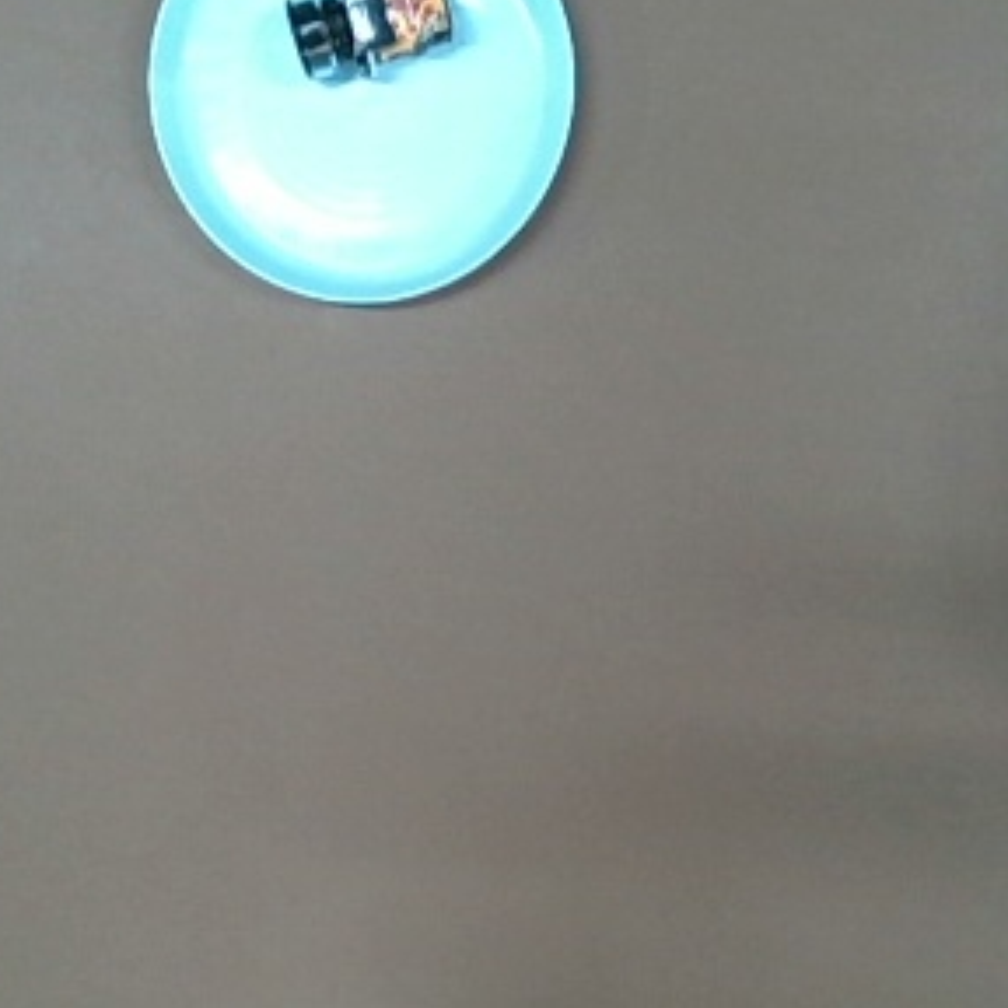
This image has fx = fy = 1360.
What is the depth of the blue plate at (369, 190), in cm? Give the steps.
Physical size ≈ 18.3 cm
Edges: (152, 82), (572, 82)
Apparent size = 572 − 152 = 420 px
Distance = focal length × physical size ÷ apparent size = 1360 × 18.3 ÷ 420 = 59.3 cm
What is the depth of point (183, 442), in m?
0.632
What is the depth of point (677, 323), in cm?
61.2
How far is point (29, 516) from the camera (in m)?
0.641
